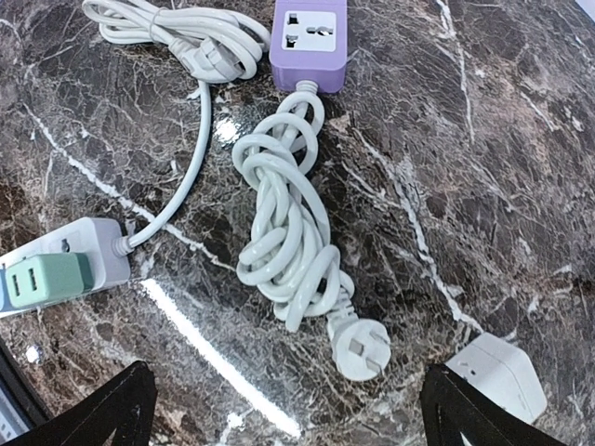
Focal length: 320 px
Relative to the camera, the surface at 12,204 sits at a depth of 0.222 m.
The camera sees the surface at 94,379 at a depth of 0.207 m.
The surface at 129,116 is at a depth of 0.216 m.
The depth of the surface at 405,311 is 0.195 m.
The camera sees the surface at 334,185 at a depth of 0.203 m.
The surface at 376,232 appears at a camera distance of 0.200 m.
